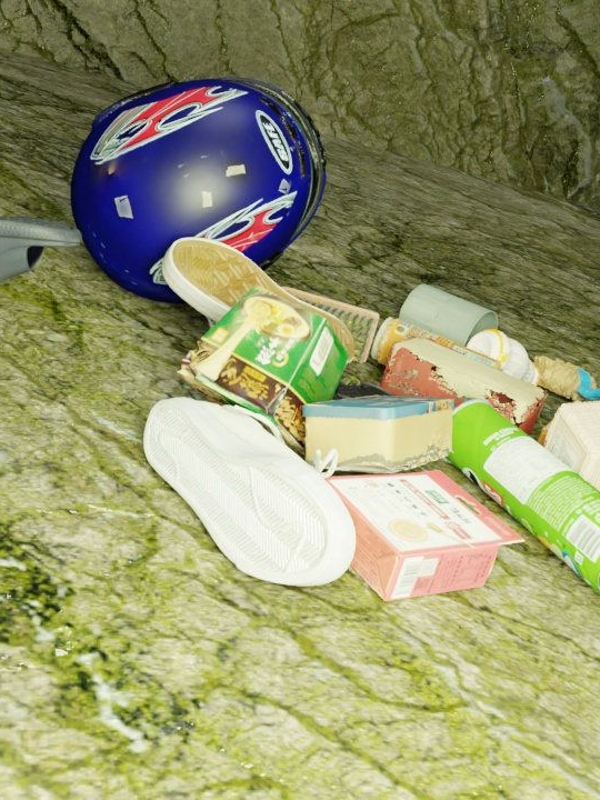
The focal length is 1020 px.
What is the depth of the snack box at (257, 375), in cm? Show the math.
Opposite edges: (211, 325), (332, 398)
True size parallel to the image plane ≈ 12.4 cm
Size in pixels = √((332 - 211)² + (398 - 325)²) = 141 px
Distance = focal length × true size / size in pixels = 1020 × 12.4 / 141 = 89.7 cm
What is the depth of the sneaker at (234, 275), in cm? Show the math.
Opposite edges: (174, 241), (351, 359)
True size parallel to the image plane ≈ 22.7 cm
Size in pixels = √((351 - 174)² + (359 - 241)²) = 213 px
Distance = focal length × true size / size in pixels = 1020 × 22.7 / 213 = 108.7 cm
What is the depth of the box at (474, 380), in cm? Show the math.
Opposite edges: (386, 363), (542, 408)
True size parallel to the image plane ≈ 17.6 cm
Size in pixels = √((542 - 386)² + (408 - 363)²) = 162 px
Distance = focal length × true size / size in pixels = 1020 × 17.6 / 162 = 110.8 cm
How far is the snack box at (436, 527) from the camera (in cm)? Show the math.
Opposite edges: (327, 480), (522, 541)
True size parallel to the image plane ≈ 16.2 cm
Size in pixels = √((522 - 327)² + (541 - 480)²) = 204 px
Distance = focal length × true size / size in pixels = 1020 × 16.2 / 204 = 81.0 cm
